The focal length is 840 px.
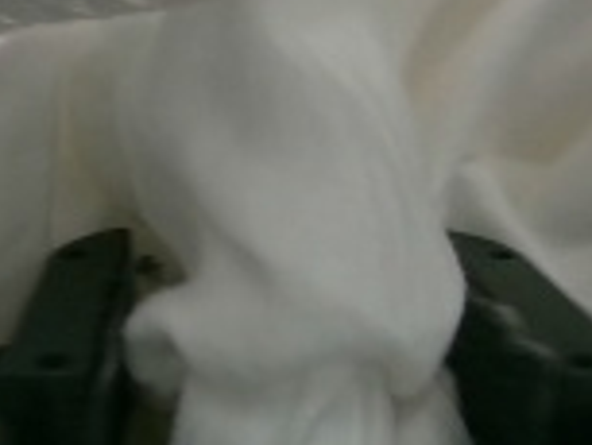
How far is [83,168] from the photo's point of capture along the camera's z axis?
102mm

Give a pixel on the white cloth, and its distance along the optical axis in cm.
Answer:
(303, 257), 8.2 cm

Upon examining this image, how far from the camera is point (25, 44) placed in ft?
0.32

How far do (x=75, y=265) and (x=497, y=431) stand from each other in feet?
0.16

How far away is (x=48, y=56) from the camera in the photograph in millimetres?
98

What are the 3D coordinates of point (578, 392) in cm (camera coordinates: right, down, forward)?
(2.4, 1.5, 7.5)

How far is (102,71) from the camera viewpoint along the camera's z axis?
97mm

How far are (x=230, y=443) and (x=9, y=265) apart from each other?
4.0 cm

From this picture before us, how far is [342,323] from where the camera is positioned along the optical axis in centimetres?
8.0

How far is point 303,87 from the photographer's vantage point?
89 millimetres

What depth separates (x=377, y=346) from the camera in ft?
0.27

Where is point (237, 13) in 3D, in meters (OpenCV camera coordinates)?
(-0.006, -0.022, 0.090)

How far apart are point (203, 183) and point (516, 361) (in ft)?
0.12

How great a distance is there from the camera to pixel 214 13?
0.299 ft
